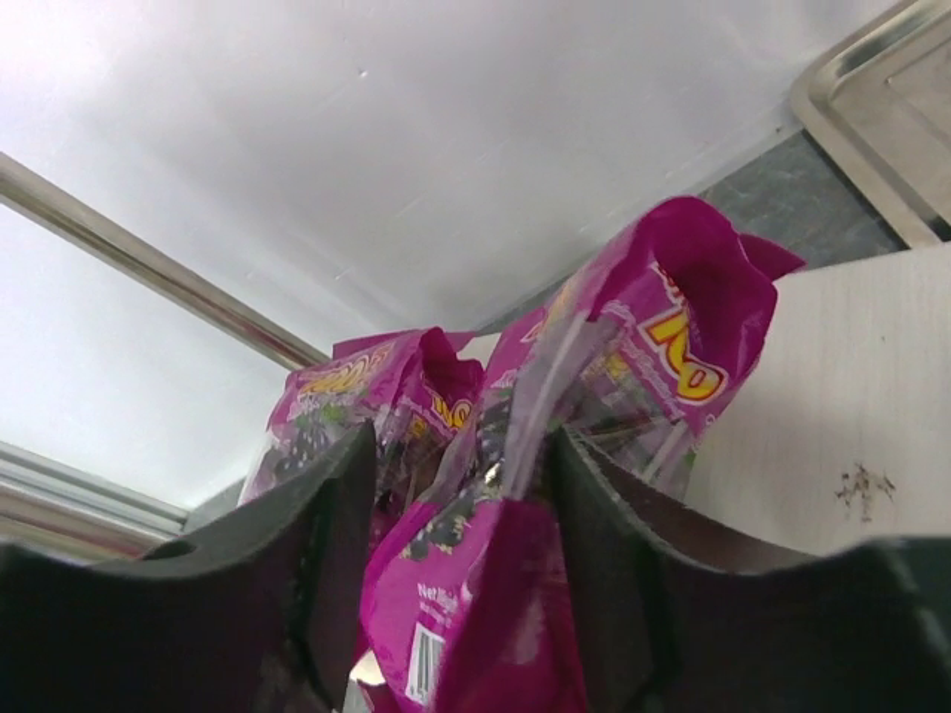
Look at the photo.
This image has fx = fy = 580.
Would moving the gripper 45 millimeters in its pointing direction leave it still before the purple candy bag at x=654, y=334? no
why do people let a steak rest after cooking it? resting helps the meat hold on to its juices when you cut it.
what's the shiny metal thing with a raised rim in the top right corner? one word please tray
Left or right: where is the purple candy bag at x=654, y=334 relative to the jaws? right
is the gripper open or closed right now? it's partly open, with a package between its fingers.
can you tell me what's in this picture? a gripper's two dark fingers are around a shiny purple package, with another similar one beside it, a pale board, a metal tray and a silvery wall nearby.
